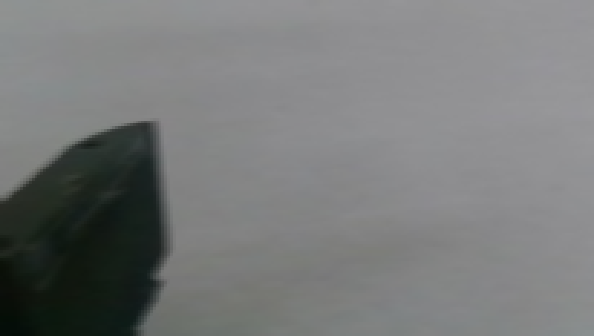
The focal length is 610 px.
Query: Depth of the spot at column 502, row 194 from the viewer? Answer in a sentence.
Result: From the look of it, the spot at column 502, row 194 is 5.9 in from the camera.
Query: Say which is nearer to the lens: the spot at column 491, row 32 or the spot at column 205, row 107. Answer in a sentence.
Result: Comparing how far the spot at column 491, row 32 and the spot at column 205, row 107 are from the camera, the nearer is the spot at column 205, row 107.
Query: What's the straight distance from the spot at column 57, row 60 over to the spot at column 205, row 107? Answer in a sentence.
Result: The vector from the spot at column 57, row 60 to the spot at column 205, row 107 has a length of 1.5 in.
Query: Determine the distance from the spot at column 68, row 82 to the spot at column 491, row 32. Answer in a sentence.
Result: The spot at column 68, row 82 and the spot at column 491, row 32 sit about 4.6 in from each other.
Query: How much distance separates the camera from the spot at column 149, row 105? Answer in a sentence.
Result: The z-distance from the camera to the spot at column 149, row 105 is 5.9 in.
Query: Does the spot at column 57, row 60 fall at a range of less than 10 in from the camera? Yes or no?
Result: Yes.
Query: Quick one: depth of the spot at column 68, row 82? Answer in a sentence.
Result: The z-distance from the camera to the spot at column 68, row 82 is 6.0 in.
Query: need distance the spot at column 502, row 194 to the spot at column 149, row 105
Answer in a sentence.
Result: The spot at column 502, row 194 and the spot at column 149, row 105 are 3.5 in apart.
